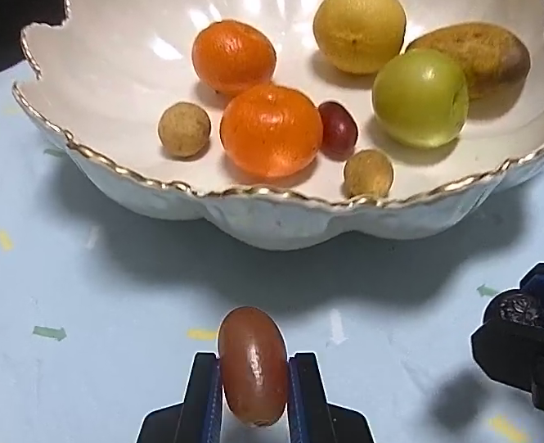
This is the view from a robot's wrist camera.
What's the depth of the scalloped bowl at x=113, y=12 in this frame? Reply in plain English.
Depth: 28.5 centimetres.

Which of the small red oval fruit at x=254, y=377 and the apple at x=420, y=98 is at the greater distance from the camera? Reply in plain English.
The apple is deeper.

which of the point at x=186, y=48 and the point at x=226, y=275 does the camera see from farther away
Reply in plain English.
Looks like the point at x=186, y=48.

